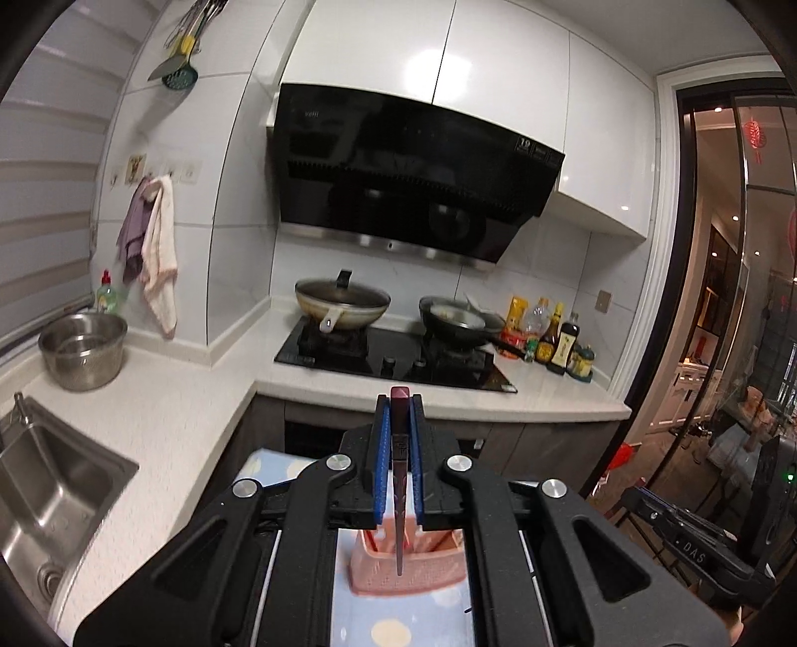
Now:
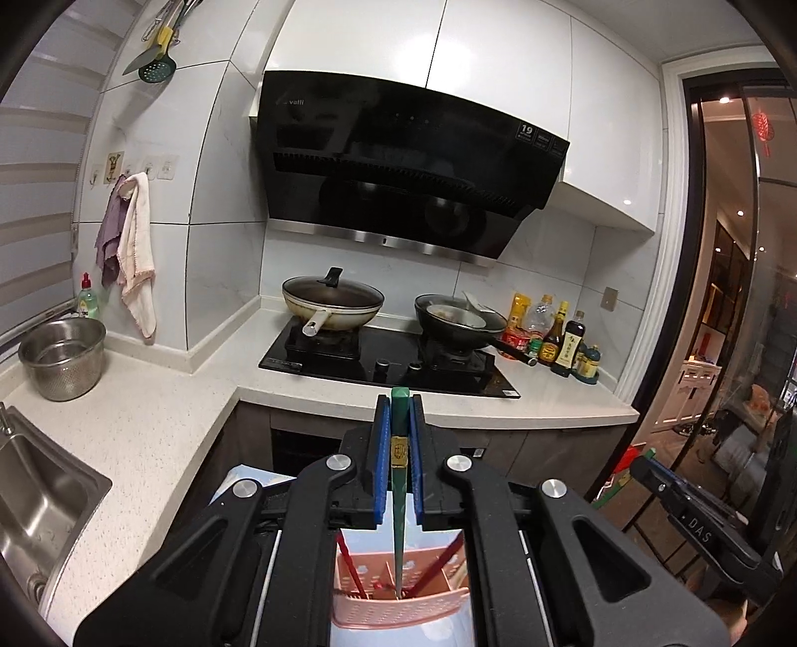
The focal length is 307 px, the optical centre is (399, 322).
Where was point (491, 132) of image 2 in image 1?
[492, 145]
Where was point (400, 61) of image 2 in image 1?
[408, 77]
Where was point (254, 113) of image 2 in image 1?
[271, 123]
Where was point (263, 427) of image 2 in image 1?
[278, 418]
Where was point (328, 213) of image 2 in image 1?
[336, 217]
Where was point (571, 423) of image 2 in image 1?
[566, 417]
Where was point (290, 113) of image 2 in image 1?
[300, 121]
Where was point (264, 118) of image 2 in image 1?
[280, 128]
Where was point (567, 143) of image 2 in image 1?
[562, 155]
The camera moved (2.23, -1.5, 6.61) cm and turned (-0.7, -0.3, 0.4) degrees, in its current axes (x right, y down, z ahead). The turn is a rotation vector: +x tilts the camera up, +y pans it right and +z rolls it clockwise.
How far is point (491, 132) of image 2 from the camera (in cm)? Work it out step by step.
Match in image 1: (492, 145)
Lens distortion: too large to triangulate
Depth by eye ~ 69.6 cm
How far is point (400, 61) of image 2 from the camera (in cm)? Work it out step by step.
Match in image 1: (408, 77)
Lens distortion: too large to triangulate
Depth by eye ~ 60.9 cm
